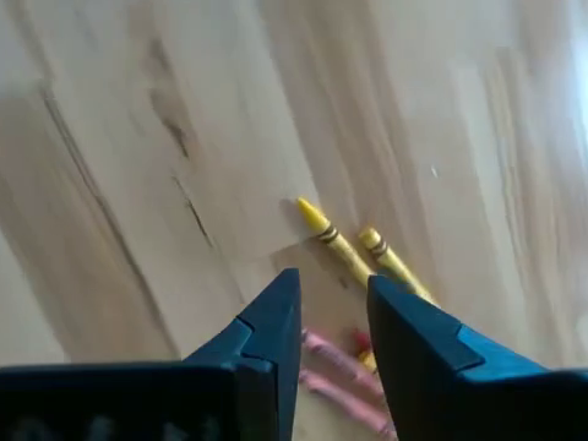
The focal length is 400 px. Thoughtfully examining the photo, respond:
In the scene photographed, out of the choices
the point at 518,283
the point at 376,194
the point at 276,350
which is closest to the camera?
the point at 276,350

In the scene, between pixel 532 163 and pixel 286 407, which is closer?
pixel 286 407

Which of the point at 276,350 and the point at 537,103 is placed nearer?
the point at 276,350

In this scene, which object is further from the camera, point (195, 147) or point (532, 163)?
point (532, 163)

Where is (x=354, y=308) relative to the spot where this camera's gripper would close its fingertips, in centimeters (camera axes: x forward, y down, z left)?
(9.5, 2.6, -1.8)

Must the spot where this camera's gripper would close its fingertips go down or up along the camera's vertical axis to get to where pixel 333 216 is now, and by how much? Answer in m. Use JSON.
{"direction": "up", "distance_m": 0.021}

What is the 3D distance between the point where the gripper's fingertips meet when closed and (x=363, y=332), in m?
0.107

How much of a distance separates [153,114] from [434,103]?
0.135 meters

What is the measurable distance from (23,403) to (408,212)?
0.189 metres

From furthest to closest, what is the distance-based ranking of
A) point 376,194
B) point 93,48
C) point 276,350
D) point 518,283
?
point 518,283 → point 376,194 → point 93,48 → point 276,350

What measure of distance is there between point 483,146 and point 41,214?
0.702 ft

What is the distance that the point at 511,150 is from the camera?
0.701 ft

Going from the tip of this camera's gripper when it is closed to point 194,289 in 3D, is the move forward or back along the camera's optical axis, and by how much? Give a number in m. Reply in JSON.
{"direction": "forward", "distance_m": 0.076}

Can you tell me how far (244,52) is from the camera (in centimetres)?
17.7

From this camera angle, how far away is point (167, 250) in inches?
7.08

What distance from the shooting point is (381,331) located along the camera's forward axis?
9.1cm

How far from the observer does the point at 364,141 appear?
0.637 ft

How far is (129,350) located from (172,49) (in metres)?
0.134

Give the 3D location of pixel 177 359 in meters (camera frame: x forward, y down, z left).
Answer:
(0.193, 0.067, 0.056)

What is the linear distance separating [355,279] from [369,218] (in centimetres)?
3.2

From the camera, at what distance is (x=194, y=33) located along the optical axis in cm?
17.1

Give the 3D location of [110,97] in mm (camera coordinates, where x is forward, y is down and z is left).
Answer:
(167, -51, 76)

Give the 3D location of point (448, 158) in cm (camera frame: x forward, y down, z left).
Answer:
(20.6, -3.2, -8.1)

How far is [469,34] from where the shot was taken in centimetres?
20.0

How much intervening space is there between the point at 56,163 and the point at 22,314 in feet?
0.215

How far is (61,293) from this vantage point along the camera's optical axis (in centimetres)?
17.2

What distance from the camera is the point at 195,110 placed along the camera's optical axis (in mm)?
175
